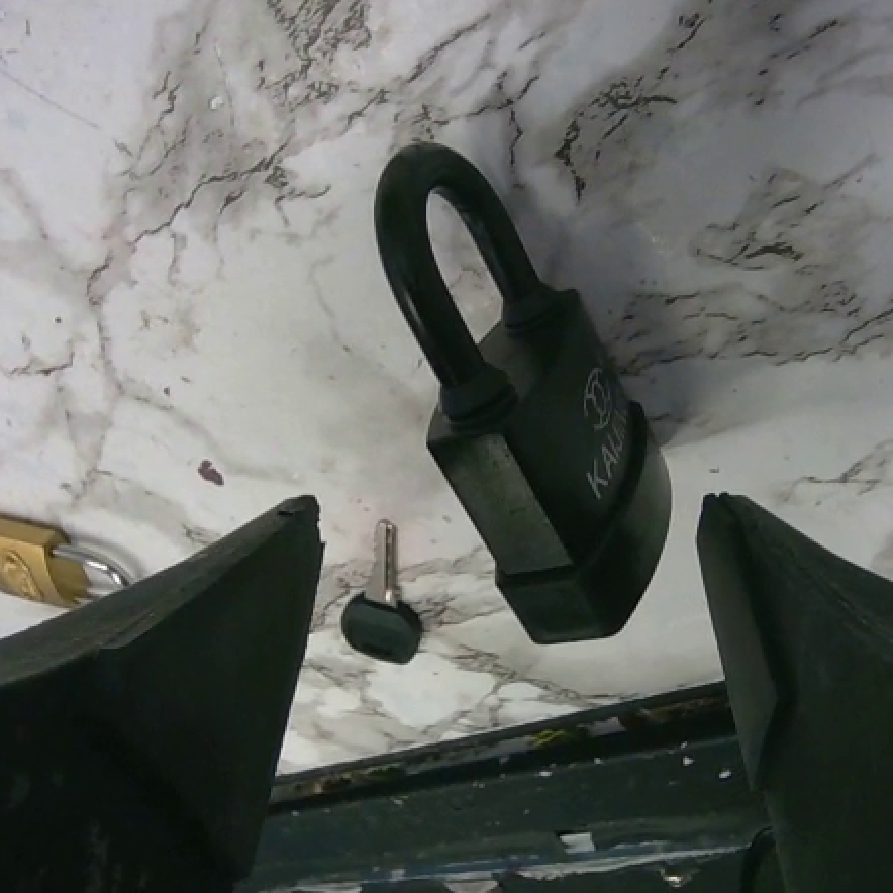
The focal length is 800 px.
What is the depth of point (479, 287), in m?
0.173
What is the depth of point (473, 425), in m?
0.129
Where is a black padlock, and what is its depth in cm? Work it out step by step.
Pixel: (550, 459)
Edge pixels: (398, 154), (630, 617)
Span in pixels = √((630 − 398)² + (617 − 154)²) = 518 px
Actual span ≈ 9.0 cm
Depth = focal length × actual span / span in pixels = 800 × 9.0 / 518 = 13.9 cm
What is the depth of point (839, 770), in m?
0.088
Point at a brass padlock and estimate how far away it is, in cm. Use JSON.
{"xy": [29, 560], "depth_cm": 26.9}
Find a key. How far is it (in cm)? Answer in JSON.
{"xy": [380, 625], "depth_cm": 25.3}
